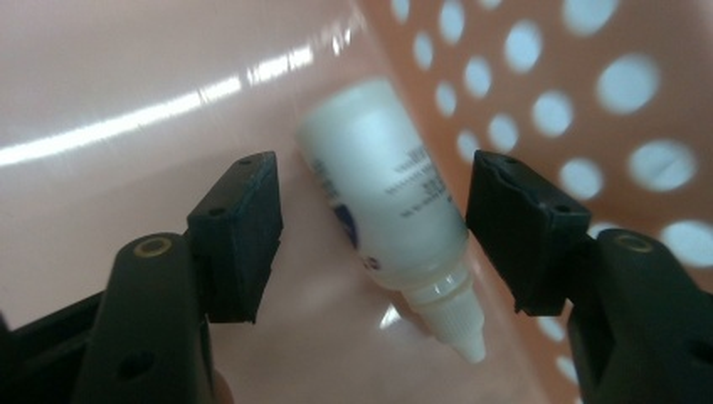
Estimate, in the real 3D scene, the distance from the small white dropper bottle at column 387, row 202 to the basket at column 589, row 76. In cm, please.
5.0 cm

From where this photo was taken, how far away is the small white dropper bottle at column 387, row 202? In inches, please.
3.7 in

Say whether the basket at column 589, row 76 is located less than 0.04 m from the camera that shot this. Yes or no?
no

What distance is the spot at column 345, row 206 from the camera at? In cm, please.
9.8 cm

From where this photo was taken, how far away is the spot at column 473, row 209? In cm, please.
9.2 cm

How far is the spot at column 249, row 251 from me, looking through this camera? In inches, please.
3.1 in

